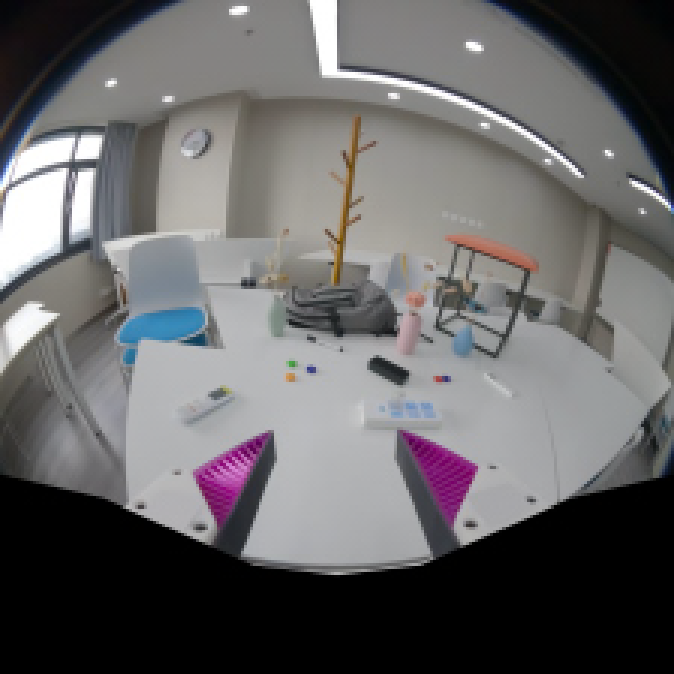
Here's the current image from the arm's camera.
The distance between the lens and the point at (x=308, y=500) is 413 mm.
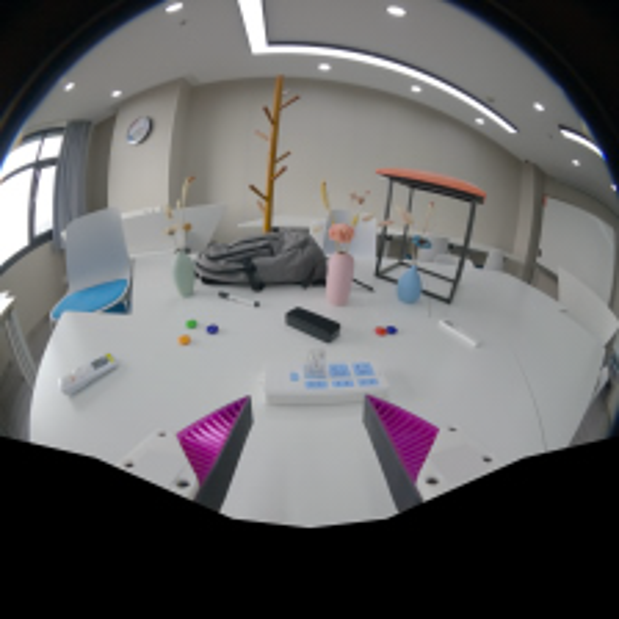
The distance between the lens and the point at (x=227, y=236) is 2786 mm.
